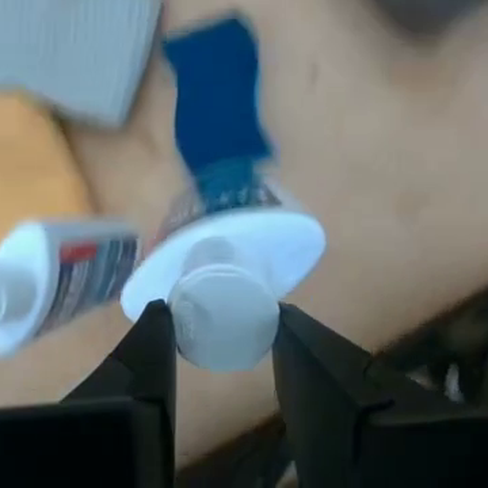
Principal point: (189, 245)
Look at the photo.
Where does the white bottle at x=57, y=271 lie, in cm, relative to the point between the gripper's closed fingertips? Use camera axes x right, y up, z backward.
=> [-7.4, 0.6, -10.0]
